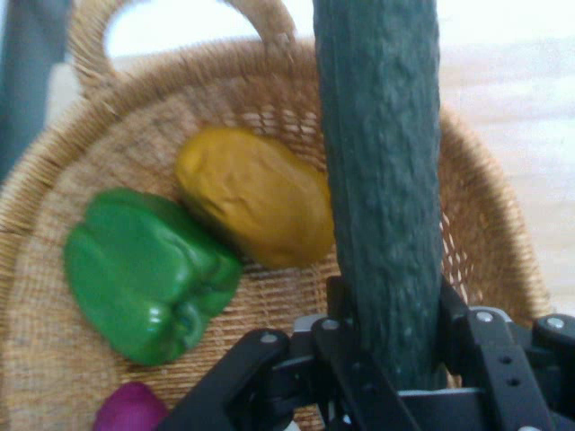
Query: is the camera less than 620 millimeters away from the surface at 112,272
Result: Yes
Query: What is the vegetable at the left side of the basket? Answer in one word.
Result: pepper
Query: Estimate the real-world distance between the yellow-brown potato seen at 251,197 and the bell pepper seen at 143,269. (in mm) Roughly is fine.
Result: 59 millimeters
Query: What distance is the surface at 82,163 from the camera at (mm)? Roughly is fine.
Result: 290 millimeters
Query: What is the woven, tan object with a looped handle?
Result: a wicker basket
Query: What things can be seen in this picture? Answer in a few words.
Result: cucumber, green pepper, yellow-brown potato, purple object, wicker basket, black gripper
